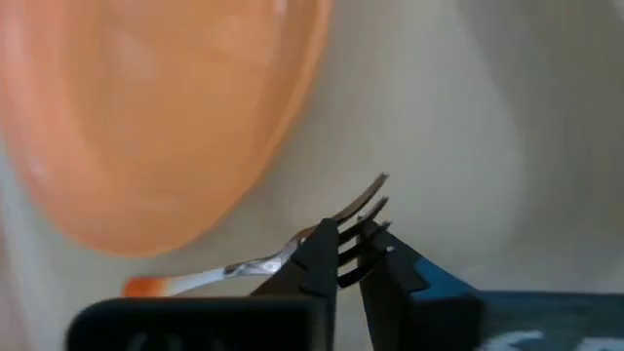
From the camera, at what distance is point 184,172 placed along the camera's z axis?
0.175 m

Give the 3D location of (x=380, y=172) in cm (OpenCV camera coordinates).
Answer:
(2.6, -0.2, 13.2)

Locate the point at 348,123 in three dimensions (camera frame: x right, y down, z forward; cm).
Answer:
(1.4, -2.3, 13.7)

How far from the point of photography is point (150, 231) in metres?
0.181

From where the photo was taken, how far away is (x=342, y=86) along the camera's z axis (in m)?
0.138

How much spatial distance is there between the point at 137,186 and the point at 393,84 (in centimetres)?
15.5

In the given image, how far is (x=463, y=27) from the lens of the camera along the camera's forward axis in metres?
0.117

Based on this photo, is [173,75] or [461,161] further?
[173,75]

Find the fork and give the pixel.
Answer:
(292, 251)

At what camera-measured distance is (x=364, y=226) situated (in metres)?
0.096

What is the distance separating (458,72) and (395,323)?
0.312ft

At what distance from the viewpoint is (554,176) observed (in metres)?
0.106

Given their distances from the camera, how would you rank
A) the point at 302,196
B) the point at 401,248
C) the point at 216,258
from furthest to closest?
1. the point at 216,258
2. the point at 302,196
3. the point at 401,248

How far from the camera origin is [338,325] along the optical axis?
136mm

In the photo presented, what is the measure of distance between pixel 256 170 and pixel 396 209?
0.227 ft

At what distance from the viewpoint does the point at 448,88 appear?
0.394ft

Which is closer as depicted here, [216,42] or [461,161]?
[461,161]

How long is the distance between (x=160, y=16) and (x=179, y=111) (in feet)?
0.182
